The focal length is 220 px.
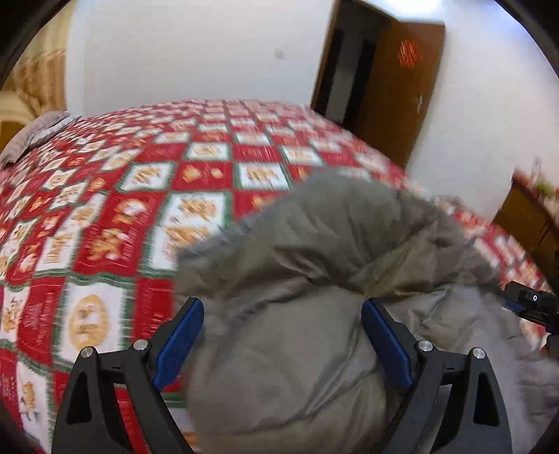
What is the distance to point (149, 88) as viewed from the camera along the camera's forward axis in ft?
4.187

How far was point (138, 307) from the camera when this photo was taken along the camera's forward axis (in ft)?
0.443

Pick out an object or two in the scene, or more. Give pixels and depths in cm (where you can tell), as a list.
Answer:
- door (395,80): 151.1 cm
- grey-olive padded jacket (314,279)

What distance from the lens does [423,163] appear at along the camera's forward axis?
1.570 m

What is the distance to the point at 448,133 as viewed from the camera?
1222mm

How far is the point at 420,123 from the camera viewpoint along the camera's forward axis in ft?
4.781

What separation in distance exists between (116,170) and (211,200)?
0.700 ft

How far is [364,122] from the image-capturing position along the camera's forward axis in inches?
84.18

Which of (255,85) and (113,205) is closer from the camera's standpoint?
(113,205)

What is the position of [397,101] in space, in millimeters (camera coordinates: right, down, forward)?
(1161, -1389, 1582)

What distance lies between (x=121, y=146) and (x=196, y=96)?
5.258 ft

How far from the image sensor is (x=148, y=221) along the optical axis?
0.667 ft

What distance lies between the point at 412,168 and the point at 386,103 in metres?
0.767

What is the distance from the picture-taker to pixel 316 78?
1627mm

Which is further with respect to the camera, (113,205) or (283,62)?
(283,62)

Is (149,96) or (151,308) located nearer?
(151,308)

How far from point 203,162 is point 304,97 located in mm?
1946

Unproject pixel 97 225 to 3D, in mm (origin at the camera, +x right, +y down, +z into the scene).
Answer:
(-212, -18, 182)
